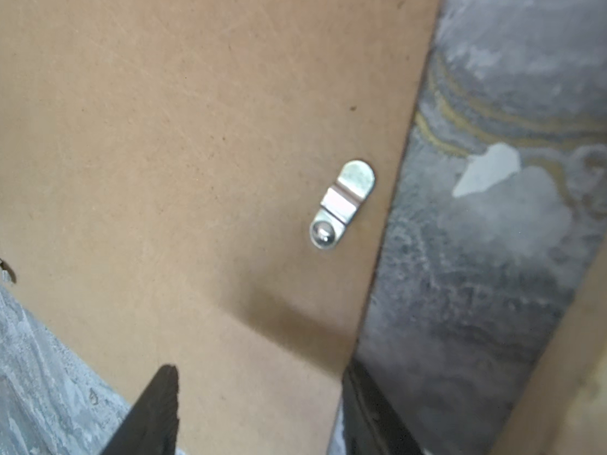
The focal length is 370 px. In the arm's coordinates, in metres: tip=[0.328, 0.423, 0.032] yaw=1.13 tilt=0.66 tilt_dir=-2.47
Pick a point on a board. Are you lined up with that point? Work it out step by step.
Board: pixel (169, 23)
Going straight down, the gripper lands at: (282, 353)
Offset right in the image ≈ -0.033 m
Offset up in the image ≈ 0.087 m
Image right, in the arm's axes = (cos(yaw), sin(yaw)) = (cos(1.13), sin(1.13)) = (0.427, 0.904)
Image up, in the arm's axes = (-sin(yaw), cos(yaw)) = (-0.904, 0.427)
Move = offset right * image right + offset up * image up = -0.033 * (0.427, 0.904) + 0.087 * (-0.904, 0.427) = (-0.093, 0.007) m
Target = tip + move = (0.328, 0.423) + (-0.093, 0.007) = (0.235, 0.430) m
Distance to move = sqrt((-0.093)^2 + 0.007^2) = 0.093 m
Lined up (within 0.02 m)? 0.093 >= 0.02, so no
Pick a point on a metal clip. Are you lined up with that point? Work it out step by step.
Metal clip: pixel (347, 194)
Going straight down, the gripper lands at: (282, 353)
Offset right in the image ≈ 0.018 m
Offset up in the image ≈ 0.047 m
Image right, in the arm's axes = (cos(yaw), sin(yaw)) = (cos(1.13), sin(1.13)) = (0.427, 0.904)
Image up, in the arm's axes = (-sin(yaw), cos(yaw)) = (-0.904, 0.427)
Move = offset right * image right + offset up * image up = 0.018 * (0.427, 0.904) + 0.047 * (-0.904, 0.427) = (-0.035, 0.036) m
Target = tip + move = (0.328, 0.423) + (-0.035, 0.036) = (0.293, 0.459) m
Distance to move = sqrt((-0.035)^2 + 0.036^2) = 0.050 m
Lined up (within 0.02 m)? 0.050 >= 0.02, so no
